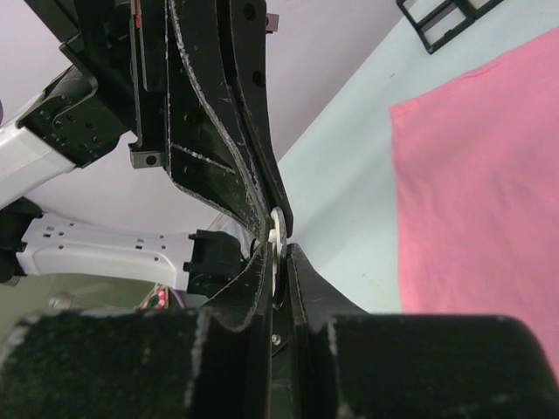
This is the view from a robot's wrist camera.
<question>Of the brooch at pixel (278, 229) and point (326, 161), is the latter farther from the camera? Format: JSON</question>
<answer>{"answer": true}</answer>
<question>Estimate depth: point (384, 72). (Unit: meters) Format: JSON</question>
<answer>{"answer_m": 0.575}</answer>
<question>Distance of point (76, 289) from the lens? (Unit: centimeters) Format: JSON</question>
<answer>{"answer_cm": 101.9}</answer>
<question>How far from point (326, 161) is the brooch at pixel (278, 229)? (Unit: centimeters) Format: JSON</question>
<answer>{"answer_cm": 45.8}</answer>
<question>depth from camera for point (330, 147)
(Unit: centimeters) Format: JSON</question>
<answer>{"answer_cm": 59.7}</answer>
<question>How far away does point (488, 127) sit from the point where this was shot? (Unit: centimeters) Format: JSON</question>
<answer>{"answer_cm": 37.8}</answer>
